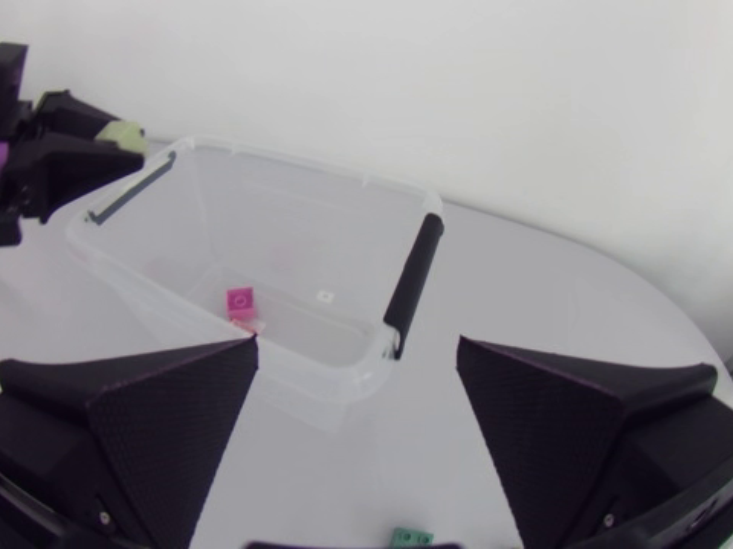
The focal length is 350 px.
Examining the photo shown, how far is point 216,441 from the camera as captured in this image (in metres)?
0.076

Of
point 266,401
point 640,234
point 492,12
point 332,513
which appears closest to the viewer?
point 332,513

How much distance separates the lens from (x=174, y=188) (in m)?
0.327

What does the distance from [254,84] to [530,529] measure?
26.12 inches

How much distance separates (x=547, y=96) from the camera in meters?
0.411

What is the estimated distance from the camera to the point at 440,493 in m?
0.271

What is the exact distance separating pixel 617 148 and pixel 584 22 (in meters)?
0.208

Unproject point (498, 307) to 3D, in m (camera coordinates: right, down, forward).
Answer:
(0.172, 0.044, 0.430)

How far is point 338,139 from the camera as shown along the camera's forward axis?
0.571 m

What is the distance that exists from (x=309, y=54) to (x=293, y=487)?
0.582 metres

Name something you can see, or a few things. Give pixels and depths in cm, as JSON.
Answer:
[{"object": "container", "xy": [344, 343], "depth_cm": 37.6}]

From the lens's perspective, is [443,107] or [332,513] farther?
[443,107]

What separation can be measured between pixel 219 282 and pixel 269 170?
176 mm

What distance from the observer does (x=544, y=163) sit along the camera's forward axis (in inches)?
19.17

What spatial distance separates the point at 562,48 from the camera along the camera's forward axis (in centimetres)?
35.2

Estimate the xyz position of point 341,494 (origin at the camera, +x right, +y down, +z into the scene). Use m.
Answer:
(-0.022, 0.198, 0.266)

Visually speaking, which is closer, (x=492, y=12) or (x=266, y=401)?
(x=266, y=401)

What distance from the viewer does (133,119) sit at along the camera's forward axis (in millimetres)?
654
